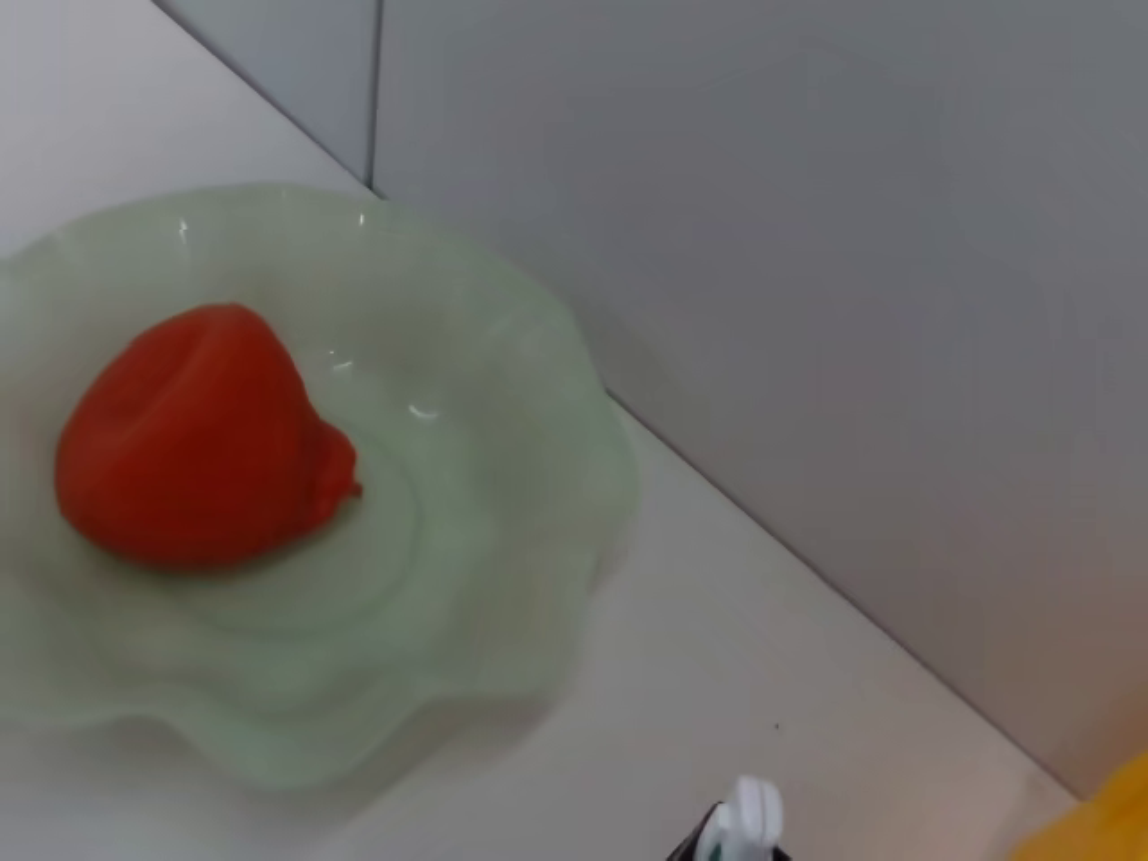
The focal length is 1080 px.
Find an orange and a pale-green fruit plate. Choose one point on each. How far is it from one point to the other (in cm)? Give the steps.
Orange: pixel (189, 440), depth ≈ 31.3 cm
Pale-green fruit plate: pixel (522, 540), depth ≈ 36.2 cm
Difference in the image plane ≈ 9.9 cm
Depth difference = 36.2 − 31.3 = 4.9 cm
Distance = √(difference in the image plane² + depth difference²) = √(9.9² + 4.9²) = 11.0 cm
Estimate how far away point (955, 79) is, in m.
0.279
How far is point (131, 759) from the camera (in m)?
0.319
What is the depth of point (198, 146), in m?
0.475
